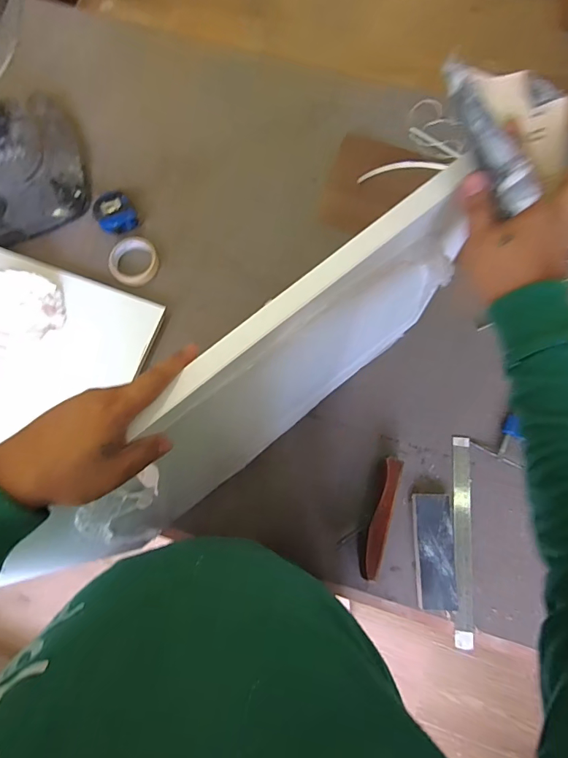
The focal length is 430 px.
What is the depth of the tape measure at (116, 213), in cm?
86.6
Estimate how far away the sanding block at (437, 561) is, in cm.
71.6
